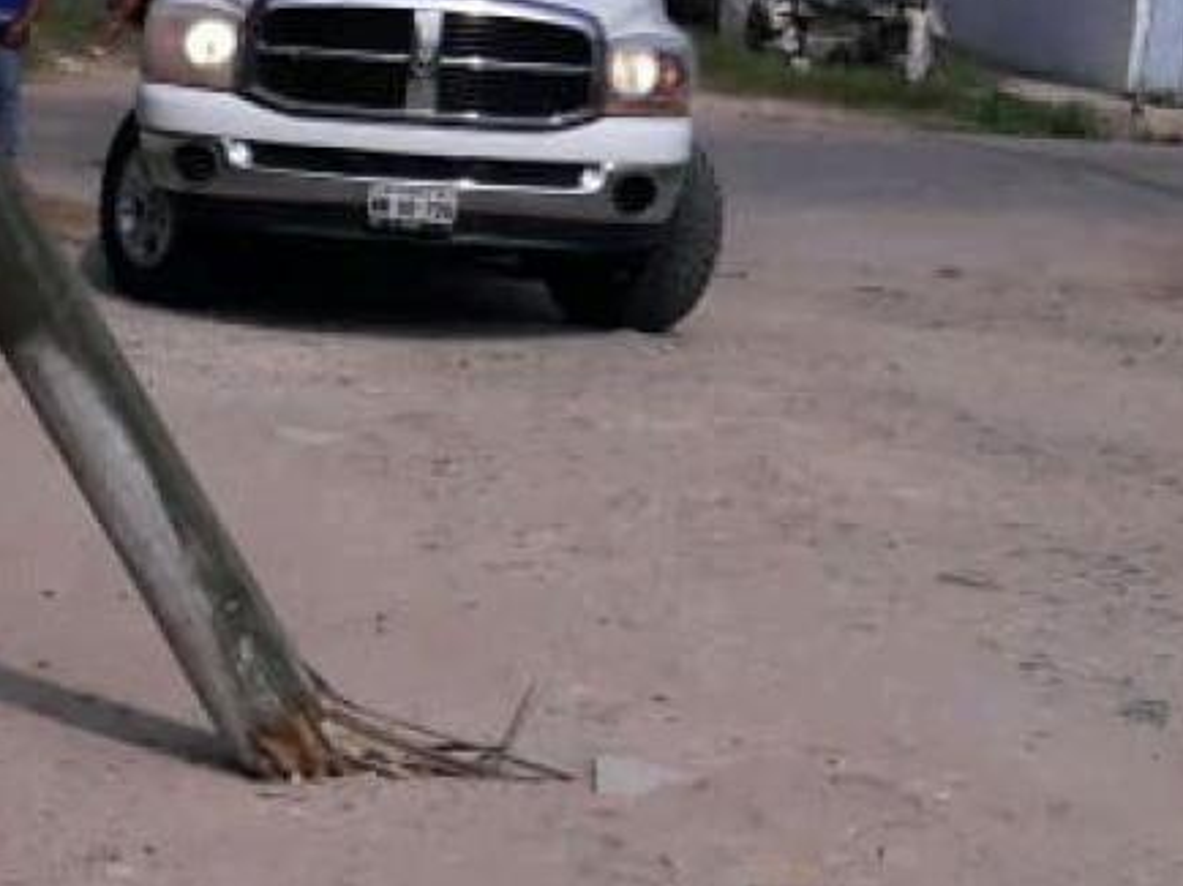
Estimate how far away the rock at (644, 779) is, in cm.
660.2
